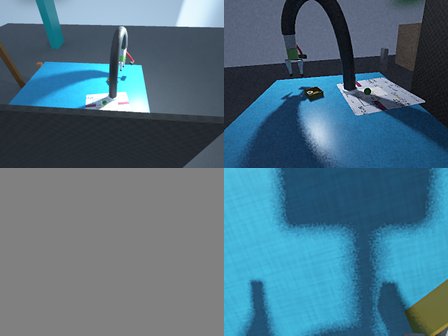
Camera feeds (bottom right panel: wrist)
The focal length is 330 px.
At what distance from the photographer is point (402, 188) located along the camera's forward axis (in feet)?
0.644

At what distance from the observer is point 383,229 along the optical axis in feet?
0.682

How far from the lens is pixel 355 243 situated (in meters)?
0.211

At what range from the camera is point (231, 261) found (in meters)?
0.211

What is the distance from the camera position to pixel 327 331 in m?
0.243

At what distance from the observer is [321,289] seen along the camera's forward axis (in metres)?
0.225

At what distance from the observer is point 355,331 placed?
0.245 m

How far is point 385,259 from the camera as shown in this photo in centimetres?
21.8

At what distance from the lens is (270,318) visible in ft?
0.767
